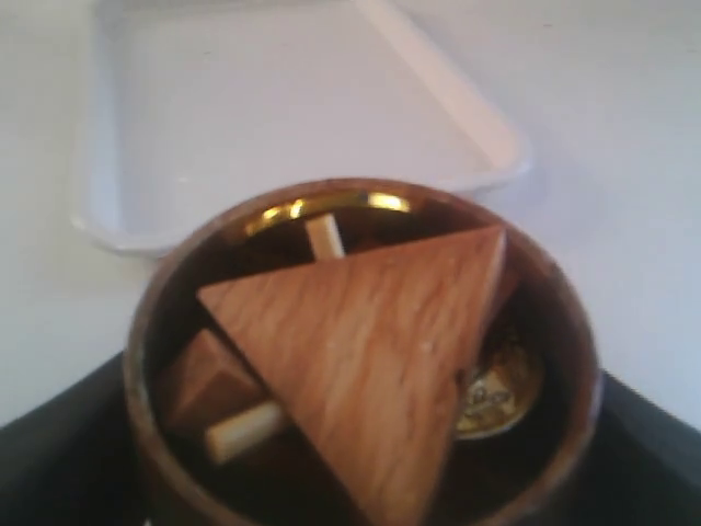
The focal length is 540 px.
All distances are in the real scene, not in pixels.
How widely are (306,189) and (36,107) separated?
238 millimetres

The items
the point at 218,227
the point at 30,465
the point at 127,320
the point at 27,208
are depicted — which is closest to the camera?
the point at 30,465

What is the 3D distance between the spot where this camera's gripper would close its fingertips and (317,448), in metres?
0.052

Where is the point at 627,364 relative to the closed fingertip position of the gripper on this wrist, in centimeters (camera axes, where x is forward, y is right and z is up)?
(4.9, 8.5, -0.5)

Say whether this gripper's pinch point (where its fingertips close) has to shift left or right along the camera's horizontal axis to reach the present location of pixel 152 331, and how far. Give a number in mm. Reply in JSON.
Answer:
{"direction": "left", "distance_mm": 32}

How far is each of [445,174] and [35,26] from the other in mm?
294

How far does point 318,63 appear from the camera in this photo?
30.9 cm

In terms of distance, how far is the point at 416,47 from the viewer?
305 mm

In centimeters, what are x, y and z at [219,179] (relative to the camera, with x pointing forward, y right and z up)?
(23.0, -5.5, 2.6)

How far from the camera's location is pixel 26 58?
0.319 metres

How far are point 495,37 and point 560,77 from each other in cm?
6.1

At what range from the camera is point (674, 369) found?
167 millimetres

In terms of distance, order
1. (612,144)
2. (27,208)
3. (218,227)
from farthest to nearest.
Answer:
(612,144), (27,208), (218,227)

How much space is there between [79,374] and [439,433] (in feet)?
0.438

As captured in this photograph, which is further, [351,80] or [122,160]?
[351,80]

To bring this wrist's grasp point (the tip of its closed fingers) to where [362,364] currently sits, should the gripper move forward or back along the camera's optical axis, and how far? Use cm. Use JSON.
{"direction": "back", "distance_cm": 4.6}

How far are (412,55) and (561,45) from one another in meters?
0.103

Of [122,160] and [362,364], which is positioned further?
[122,160]

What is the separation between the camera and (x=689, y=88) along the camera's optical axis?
30.1 centimetres

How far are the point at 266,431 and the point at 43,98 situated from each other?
27.6cm

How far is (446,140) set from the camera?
25.2 centimetres

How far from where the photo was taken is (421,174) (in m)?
0.232

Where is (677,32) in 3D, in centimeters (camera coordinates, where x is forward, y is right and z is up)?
(35.8, 21.6, 13.7)

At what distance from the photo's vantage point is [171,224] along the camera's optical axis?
0.209 meters

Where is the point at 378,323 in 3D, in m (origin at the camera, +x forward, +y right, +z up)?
(0.078, 0.004, -0.012)

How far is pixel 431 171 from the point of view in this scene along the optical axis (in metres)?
0.234

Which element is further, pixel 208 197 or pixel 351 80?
pixel 351 80
